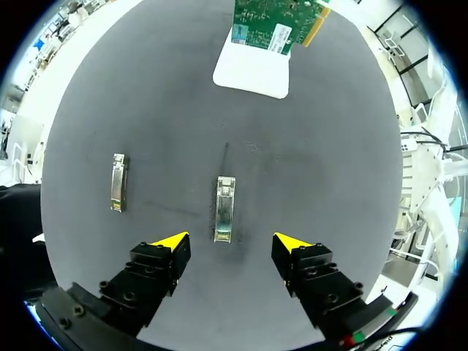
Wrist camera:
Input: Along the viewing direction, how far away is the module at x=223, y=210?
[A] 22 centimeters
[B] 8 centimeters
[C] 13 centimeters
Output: [C] 13 centimeters
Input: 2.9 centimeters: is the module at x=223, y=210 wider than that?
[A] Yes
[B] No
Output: [B] No
